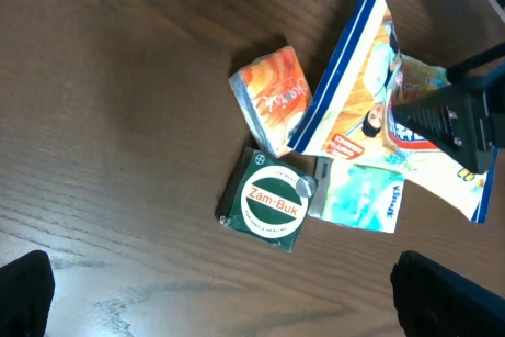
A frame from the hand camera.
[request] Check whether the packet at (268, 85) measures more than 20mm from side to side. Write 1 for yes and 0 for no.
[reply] 1
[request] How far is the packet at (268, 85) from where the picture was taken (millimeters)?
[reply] 265
